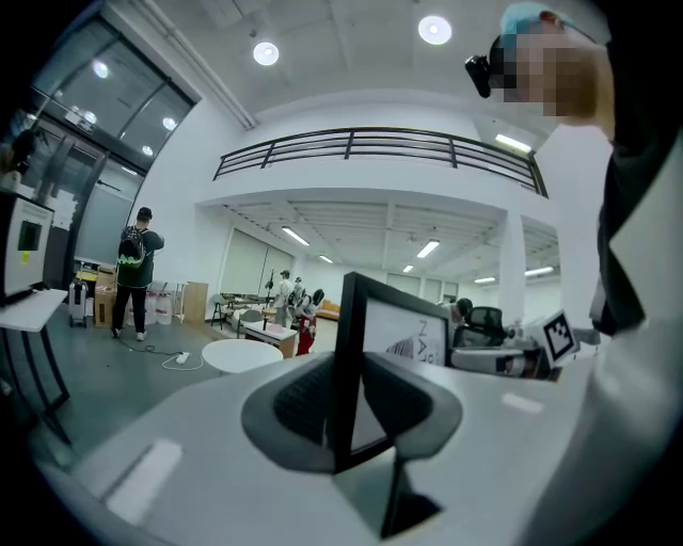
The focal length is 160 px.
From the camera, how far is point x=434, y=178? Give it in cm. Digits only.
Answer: 160.3
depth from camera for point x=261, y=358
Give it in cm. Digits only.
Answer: 90.1
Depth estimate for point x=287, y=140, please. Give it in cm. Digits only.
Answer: 234.2
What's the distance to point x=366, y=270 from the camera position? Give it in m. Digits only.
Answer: 6.072
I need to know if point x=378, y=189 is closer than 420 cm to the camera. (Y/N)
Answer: Y
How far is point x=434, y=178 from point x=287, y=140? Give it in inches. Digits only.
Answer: 101.6
